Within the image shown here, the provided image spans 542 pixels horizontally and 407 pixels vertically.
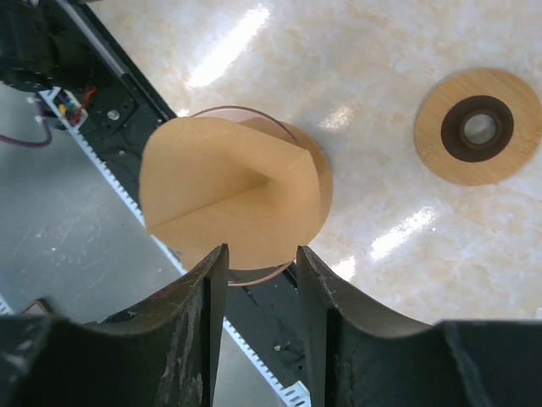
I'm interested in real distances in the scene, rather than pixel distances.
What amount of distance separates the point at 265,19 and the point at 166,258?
0.35 meters

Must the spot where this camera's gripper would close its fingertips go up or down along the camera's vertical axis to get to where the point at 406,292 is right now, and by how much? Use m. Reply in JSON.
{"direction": "down", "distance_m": 0.088}

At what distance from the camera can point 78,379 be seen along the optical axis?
0.04 m

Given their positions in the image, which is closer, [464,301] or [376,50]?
[376,50]

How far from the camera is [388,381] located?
0.05 meters

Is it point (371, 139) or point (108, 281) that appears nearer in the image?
point (371, 139)

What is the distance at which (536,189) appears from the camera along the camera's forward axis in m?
0.35

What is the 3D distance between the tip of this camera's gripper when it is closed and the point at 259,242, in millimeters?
64

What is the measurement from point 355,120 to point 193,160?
0.23 meters

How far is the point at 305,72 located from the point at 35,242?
51.0 cm

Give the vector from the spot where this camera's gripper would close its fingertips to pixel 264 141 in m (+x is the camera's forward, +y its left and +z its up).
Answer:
(0.055, 0.000, 0.060)

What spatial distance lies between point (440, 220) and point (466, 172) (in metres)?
0.06

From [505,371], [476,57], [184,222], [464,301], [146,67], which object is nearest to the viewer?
[505,371]

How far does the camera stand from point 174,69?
43.4cm

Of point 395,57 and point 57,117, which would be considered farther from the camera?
point 57,117

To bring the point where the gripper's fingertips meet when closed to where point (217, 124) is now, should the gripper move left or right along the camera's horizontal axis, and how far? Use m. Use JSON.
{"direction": "left", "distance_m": 0.029}

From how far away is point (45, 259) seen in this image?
55.0 cm

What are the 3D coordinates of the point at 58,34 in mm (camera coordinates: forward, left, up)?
(457, 296, 239)

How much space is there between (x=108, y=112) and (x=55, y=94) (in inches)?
3.99

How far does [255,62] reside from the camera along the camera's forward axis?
40.4 cm

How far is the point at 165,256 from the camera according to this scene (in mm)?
490

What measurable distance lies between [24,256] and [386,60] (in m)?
0.64

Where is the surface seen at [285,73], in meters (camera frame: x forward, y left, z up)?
(0.397, -0.018, 0.159)

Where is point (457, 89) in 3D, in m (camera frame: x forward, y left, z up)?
(0.343, -0.195, 0.122)

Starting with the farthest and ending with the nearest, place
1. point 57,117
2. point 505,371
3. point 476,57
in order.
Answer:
point 57,117 > point 476,57 > point 505,371

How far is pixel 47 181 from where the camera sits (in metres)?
0.52

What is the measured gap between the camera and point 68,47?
409mm
